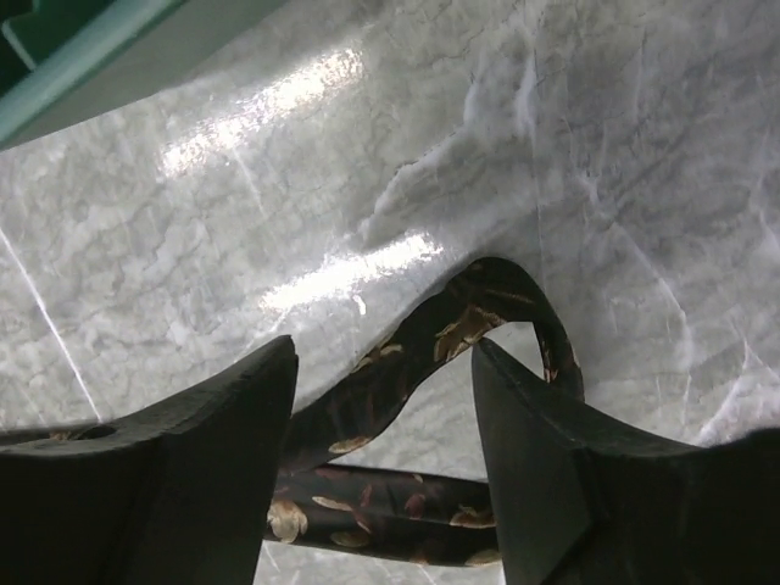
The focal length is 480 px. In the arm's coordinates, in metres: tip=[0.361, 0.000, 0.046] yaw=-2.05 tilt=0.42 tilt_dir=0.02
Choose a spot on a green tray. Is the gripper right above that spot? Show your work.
Green tray: at (79, 60)
Spot straight below the gripper: (405, 294)
Gap right in the image ~ -0.032 m
Gap up in the image ~ 0.085 m
Image right, in the arm's axes = (cos(yaw), sin(yaw)) = (cos(-2.05), sin(-2.05)) = (-0.461, -0.887)
Image up, in the arm's axes = (-sin(yaw), cos(yaw)) = (0.887, -0.461)
Move = gap right * image right + gap up * image up = -0.032 * (-0.461, -0.887) + 0.085 * (0.887, -0.461) = (0.090, -0.011) m
Goal = tip + move = (0.361, 0.000) + (0.090, -0.011) = (0.451, -0.011) m
Distance to move = sqrt(0.090**2 + (-0.011)**2) = 0.091 m
Lined up (within 0.02 m)? 0.091 >= 0.02, so no
